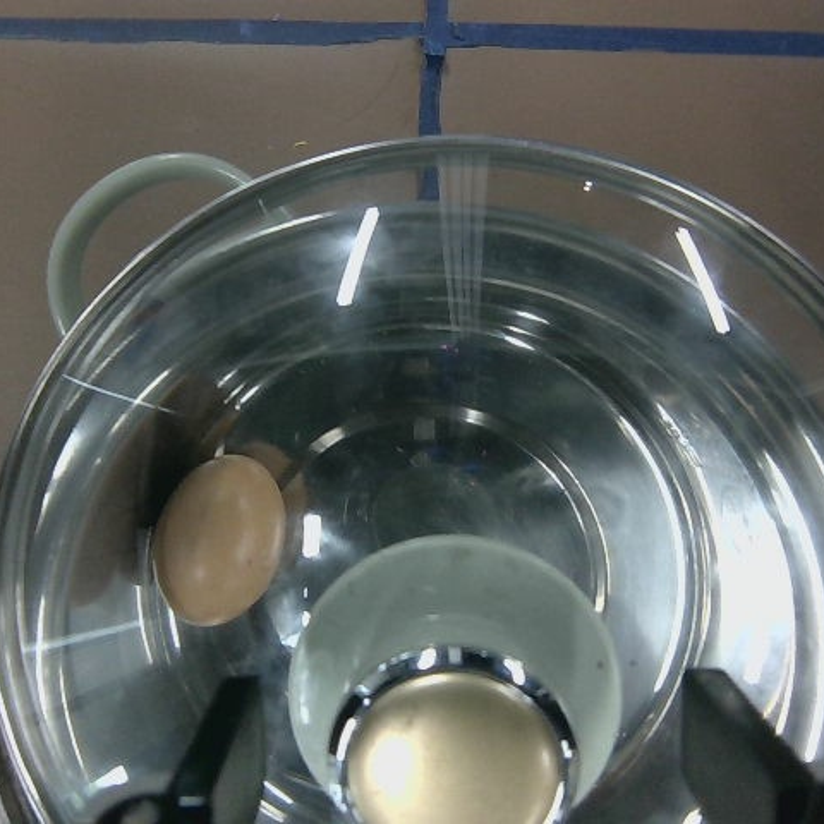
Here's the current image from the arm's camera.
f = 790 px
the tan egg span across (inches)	1.8
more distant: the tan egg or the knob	tan egg
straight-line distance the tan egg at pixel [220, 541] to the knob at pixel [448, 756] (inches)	5.1
